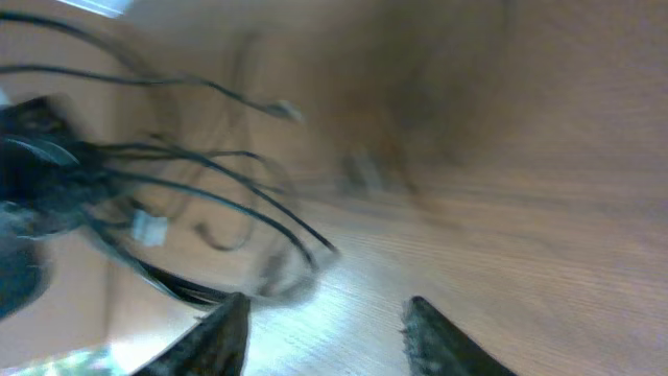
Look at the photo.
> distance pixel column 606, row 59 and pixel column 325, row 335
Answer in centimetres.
About 26.1 centimetres
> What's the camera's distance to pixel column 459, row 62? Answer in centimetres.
About 20.4 centimetres
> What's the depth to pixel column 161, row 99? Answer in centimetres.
About 49.3 centimetres
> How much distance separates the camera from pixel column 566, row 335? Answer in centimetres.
About 17.1 centimetres
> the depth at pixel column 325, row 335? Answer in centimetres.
About 28.3 centimetres
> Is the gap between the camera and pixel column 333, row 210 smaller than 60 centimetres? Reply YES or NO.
YES
